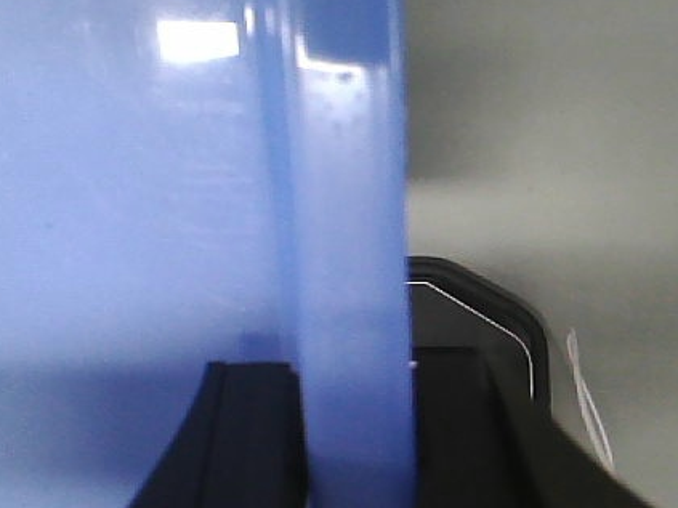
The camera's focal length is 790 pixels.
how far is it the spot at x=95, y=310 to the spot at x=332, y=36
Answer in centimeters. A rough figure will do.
8 centimeters
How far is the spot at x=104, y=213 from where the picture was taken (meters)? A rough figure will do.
0.14 meters
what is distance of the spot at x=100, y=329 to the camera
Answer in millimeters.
142 millimeters
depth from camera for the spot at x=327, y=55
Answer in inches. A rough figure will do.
3 inches
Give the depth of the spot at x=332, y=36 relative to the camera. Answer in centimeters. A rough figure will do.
8 centimeters
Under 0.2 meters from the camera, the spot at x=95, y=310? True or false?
true
